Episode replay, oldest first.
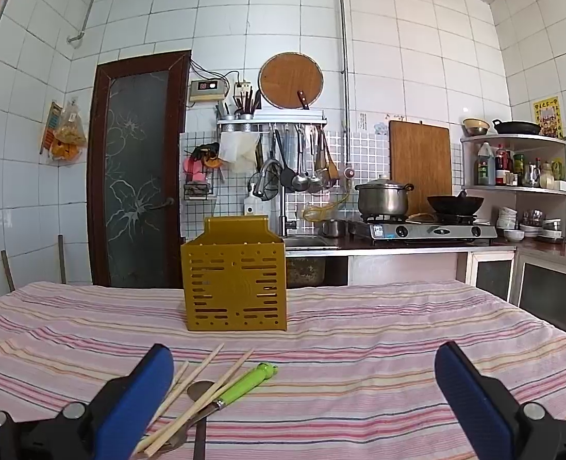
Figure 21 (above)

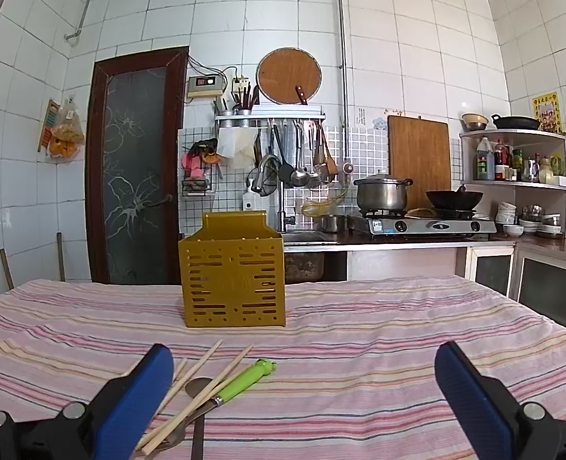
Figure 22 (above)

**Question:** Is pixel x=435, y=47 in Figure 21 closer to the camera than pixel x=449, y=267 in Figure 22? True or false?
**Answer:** False

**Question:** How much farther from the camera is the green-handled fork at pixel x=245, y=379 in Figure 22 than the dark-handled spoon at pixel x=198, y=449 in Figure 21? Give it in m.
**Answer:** 0.09 meters

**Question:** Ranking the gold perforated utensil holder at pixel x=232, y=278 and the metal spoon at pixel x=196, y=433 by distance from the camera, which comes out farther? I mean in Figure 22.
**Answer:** The gold perforated utensil holder

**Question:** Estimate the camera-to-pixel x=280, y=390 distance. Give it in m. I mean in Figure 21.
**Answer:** 0.29 meters

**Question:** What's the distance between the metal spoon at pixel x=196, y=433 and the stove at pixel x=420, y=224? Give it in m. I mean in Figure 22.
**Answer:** 1.31 meters

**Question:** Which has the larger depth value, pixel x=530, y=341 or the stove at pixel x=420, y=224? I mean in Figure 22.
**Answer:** The stove at pixel x=420, y=224

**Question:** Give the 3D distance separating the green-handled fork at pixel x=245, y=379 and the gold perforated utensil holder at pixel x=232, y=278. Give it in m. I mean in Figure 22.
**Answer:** 0.18 meters

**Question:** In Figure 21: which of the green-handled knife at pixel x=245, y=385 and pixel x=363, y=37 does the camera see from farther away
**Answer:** Pixel x=363, y=37

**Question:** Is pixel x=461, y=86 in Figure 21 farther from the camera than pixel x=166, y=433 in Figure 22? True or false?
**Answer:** True

